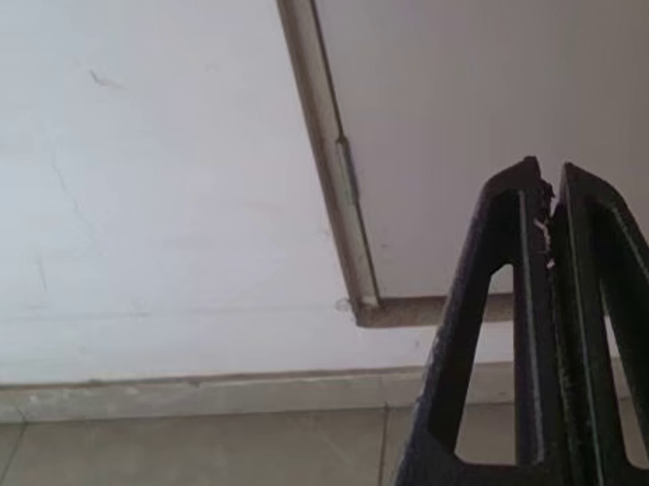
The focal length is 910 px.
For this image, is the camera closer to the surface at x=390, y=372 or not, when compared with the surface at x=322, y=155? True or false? False.
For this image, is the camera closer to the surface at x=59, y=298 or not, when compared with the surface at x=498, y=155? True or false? False.
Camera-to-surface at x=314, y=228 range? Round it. About 1.23 metres.
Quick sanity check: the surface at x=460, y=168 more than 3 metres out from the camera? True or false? False.
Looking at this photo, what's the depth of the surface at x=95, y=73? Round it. About 1.11 metres.
